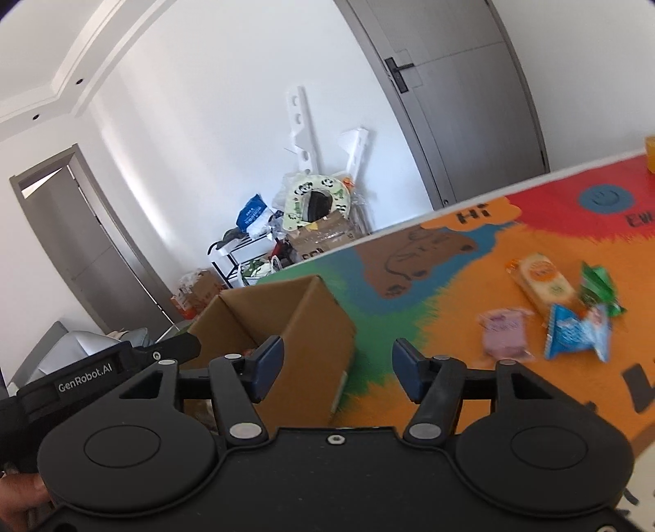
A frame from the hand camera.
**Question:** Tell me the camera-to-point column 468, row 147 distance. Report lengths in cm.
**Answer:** 161 cm

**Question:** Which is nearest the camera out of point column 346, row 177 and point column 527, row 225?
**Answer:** point column 527, row 225

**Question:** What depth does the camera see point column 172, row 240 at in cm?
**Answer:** 241 cm

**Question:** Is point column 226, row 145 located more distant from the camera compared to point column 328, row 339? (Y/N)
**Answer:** Y

